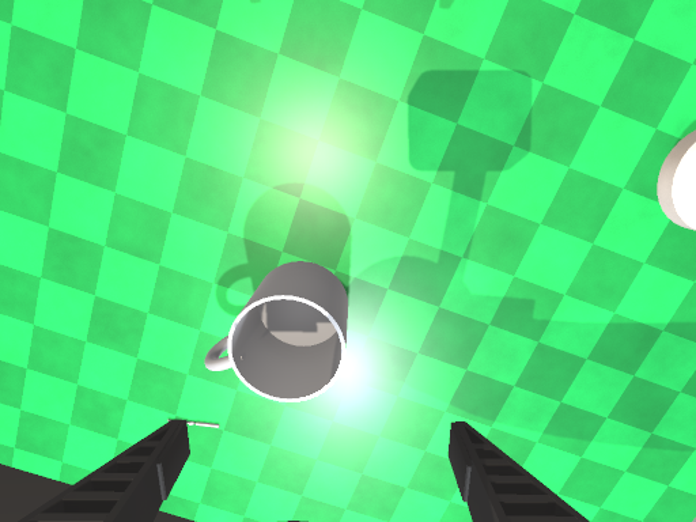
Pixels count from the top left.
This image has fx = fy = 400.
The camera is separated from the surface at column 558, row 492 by 0.432 metres.
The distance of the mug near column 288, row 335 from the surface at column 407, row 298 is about 0.118 metres.
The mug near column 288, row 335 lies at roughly 0.383 metres from the camera.
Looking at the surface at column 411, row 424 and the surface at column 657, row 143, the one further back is the surface at column 411, row 424.
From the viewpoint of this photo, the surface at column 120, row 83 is 0.328 metres away.
